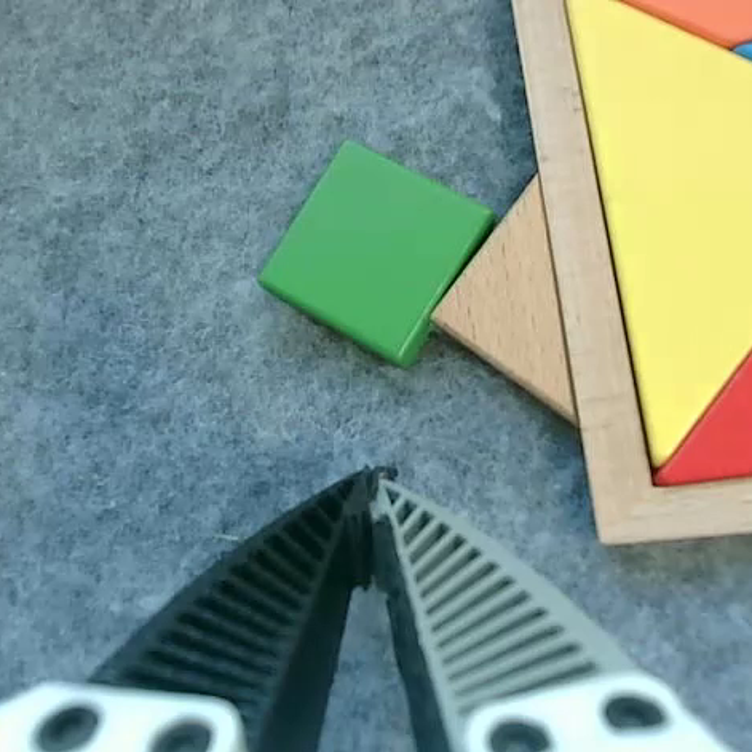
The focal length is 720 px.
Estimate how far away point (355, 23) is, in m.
0.168
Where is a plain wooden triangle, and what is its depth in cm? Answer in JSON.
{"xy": [498, 310], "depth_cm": 13.8}
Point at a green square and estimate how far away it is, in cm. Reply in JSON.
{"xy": [382, 238], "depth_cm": 14.5}
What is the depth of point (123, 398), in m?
0.167
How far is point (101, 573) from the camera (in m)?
0.160
